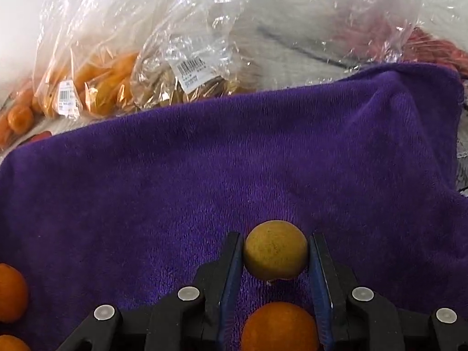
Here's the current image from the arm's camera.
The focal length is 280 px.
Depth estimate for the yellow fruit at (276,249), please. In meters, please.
0.105 m
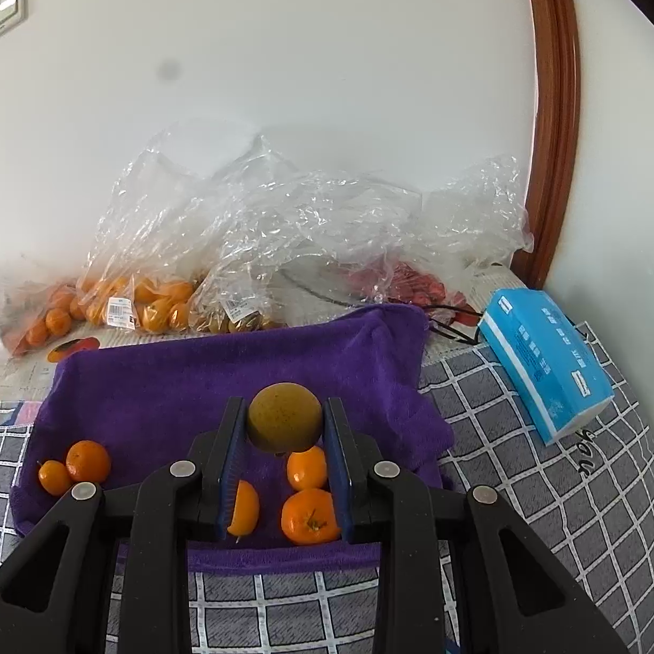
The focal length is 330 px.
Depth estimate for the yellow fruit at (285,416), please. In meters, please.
0.106 m
